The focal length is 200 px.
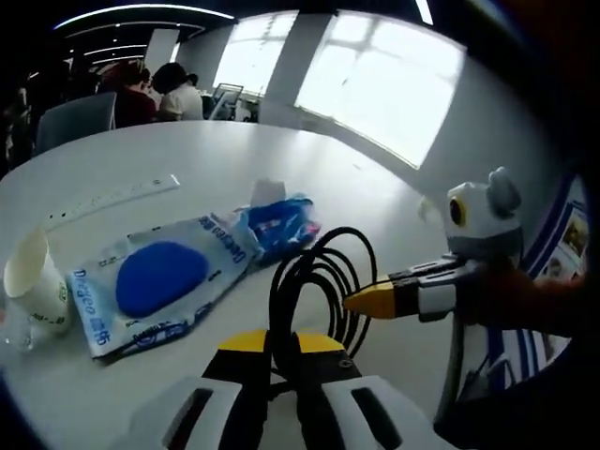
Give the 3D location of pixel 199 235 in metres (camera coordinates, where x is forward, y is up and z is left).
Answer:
(0.240, 0.001, 0.122)

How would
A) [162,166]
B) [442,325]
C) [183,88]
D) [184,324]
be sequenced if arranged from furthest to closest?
[183,88]
[162,166]
[442,325]
[184,324]

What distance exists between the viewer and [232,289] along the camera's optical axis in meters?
0.209

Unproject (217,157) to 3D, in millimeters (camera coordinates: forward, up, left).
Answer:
(432, 191, 180)

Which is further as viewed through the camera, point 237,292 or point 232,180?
point 232,180

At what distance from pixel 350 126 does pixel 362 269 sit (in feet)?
7.662

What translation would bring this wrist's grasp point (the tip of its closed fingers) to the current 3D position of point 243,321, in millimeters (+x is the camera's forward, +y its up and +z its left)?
(62, -36, 47)

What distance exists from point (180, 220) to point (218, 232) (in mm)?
70

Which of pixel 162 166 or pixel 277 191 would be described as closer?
pixel 277 191

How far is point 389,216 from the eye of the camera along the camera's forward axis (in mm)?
476

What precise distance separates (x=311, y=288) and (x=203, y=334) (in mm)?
139

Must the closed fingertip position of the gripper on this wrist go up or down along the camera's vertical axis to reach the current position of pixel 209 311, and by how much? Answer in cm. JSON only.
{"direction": "down", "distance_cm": 2.6}

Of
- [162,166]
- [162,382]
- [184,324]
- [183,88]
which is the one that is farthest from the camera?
[183,88]

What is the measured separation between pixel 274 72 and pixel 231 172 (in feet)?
10.042

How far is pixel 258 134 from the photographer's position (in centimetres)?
65.8

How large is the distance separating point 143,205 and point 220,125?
57.2 centimetres

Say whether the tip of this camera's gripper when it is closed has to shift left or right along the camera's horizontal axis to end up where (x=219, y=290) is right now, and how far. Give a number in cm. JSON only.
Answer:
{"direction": "left", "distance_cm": 7.7}

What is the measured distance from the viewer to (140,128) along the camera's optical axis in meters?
0.498

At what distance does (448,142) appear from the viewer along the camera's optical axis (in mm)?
1321

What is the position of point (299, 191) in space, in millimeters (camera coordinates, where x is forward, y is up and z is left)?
(412, 95, -15)

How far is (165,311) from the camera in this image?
0.520 ft

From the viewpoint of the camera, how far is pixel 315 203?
395mm

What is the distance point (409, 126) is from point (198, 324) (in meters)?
2.322

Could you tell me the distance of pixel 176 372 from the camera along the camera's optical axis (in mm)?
124

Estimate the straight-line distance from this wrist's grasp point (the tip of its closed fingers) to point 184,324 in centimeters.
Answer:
11.2

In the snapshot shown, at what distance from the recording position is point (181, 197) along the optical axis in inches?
11.55

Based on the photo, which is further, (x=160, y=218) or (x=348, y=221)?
(x=348, y=221)
